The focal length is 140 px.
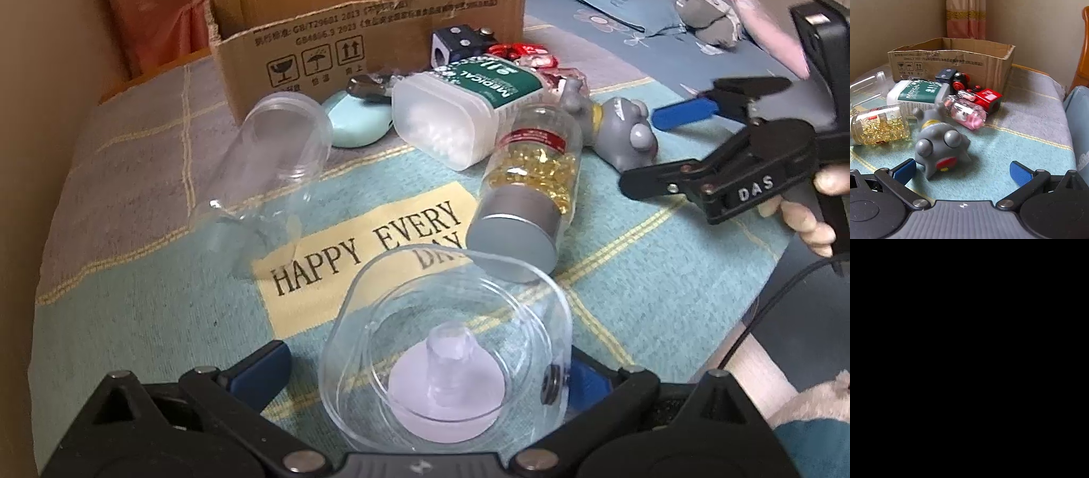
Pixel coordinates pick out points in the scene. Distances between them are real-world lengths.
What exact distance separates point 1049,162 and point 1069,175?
92 mm

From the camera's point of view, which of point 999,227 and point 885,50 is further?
point 885,50

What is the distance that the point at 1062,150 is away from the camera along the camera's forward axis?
17.2 cm

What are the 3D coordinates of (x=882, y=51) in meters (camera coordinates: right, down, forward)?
(-0.347, -0.281, 0.463)

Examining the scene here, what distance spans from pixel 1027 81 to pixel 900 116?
0.317 metres

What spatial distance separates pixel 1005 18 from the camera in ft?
2.802

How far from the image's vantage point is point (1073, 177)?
71 mm

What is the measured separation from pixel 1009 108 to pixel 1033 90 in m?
0.114

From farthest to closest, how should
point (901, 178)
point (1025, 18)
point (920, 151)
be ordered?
point (1025, 18) → point (920, 151) → point (901, 178)

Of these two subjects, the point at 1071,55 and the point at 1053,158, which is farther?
the point at 1071,55

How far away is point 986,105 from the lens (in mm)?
208

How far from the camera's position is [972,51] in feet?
1.453

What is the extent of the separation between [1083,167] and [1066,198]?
0.570 m

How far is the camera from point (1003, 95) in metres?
0.274

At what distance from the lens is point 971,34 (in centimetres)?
75.2

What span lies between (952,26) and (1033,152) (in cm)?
84.2

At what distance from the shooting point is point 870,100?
246mm

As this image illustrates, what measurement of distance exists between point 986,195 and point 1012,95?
21.1cm

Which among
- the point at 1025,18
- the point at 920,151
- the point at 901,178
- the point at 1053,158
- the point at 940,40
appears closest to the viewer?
the point at 901,178

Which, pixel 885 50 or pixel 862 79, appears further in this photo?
pixel 885 50

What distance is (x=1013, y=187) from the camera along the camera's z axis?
0.431ft

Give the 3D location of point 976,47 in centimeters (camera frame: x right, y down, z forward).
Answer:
(2.5, -23.4, 43.2)

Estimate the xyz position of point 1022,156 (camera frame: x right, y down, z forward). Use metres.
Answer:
(0.065, 0.044, 0.164)
